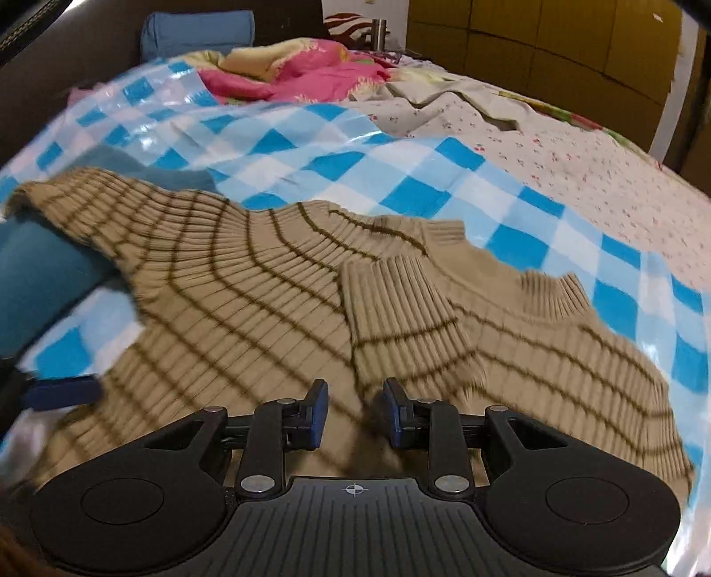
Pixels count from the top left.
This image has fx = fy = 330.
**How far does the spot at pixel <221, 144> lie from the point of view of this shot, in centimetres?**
About 40.0 cm.

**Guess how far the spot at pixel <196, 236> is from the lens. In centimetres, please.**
About 23.7 cm.

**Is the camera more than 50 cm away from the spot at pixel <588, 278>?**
Nope.

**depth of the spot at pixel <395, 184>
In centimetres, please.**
About 33.4 cm.

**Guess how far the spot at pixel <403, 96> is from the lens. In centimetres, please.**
About 56.9 cm.

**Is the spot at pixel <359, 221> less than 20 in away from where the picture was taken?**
Yep.

